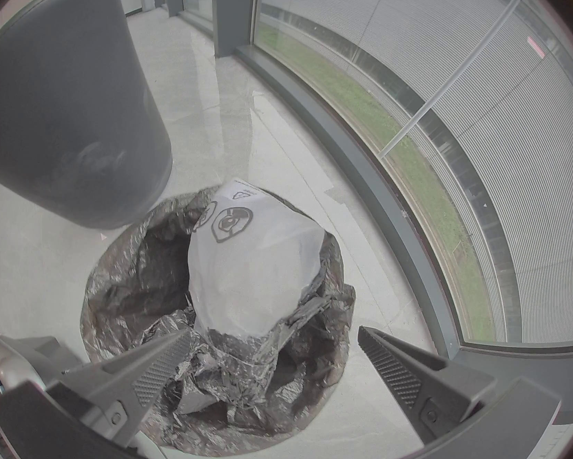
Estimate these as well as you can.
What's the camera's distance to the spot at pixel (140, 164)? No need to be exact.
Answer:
25 cm or so.
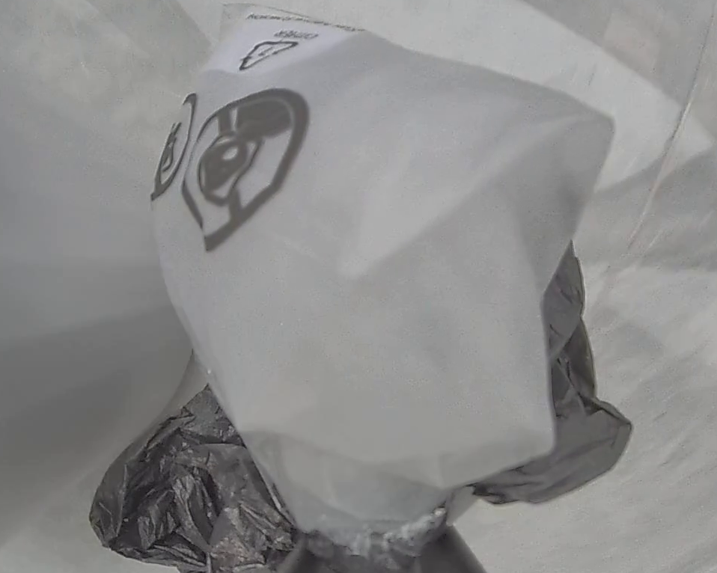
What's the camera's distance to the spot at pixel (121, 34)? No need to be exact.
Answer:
19 cm or so.
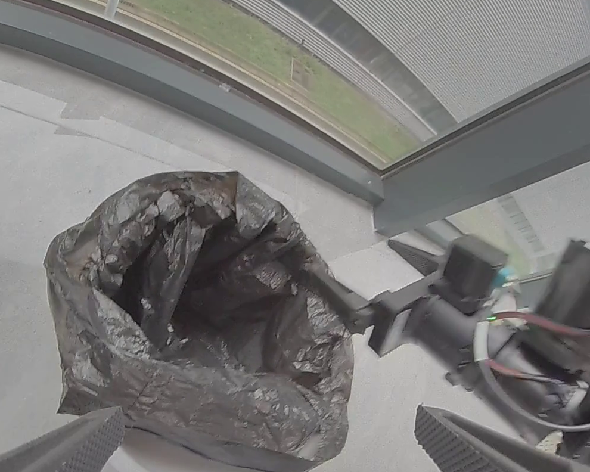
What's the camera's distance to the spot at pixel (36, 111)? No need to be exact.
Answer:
36 cm or so.
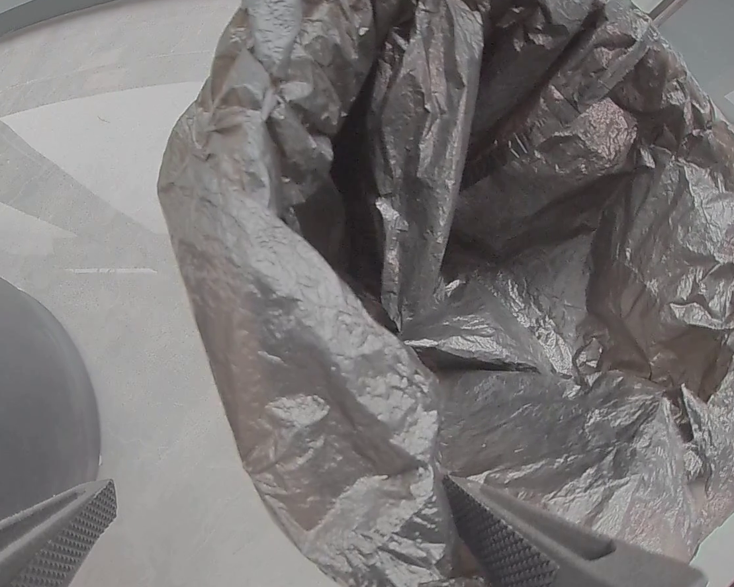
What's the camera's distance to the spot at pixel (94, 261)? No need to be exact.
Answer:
27 cm or so.
